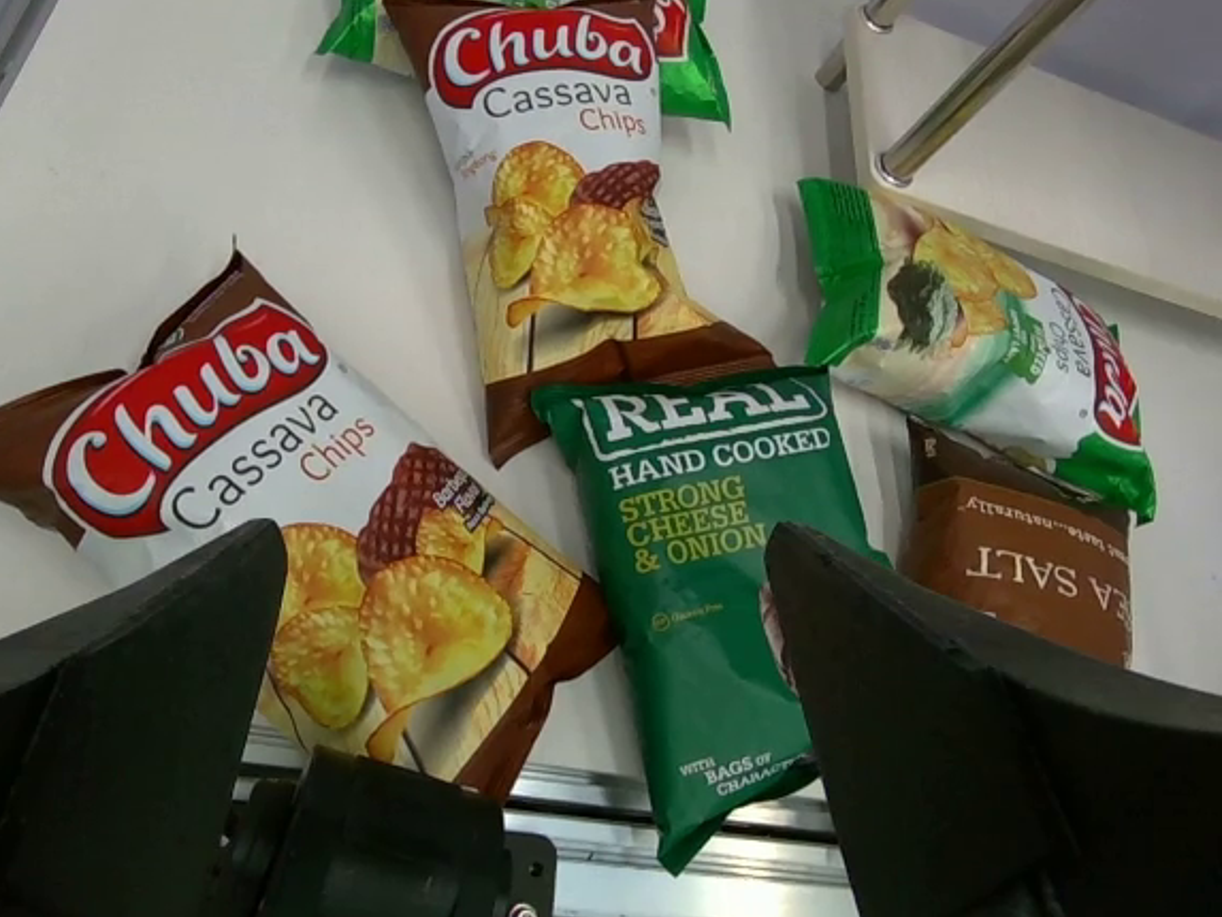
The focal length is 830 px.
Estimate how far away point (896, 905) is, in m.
0.098
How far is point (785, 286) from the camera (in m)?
0.595
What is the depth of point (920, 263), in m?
0.516
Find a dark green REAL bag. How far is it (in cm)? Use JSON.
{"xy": [689, 472], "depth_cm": 42.5}
